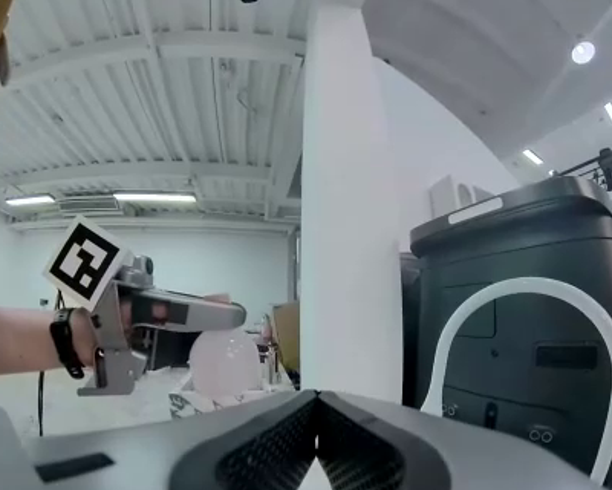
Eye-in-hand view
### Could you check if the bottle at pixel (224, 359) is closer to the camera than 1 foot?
Yes.

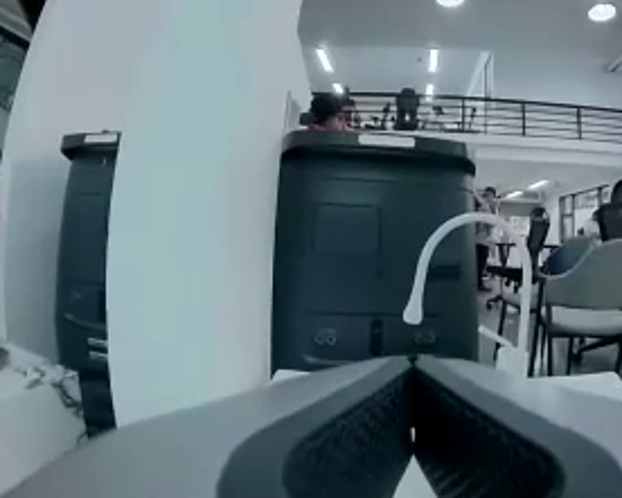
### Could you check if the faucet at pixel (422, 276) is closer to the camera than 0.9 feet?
No.

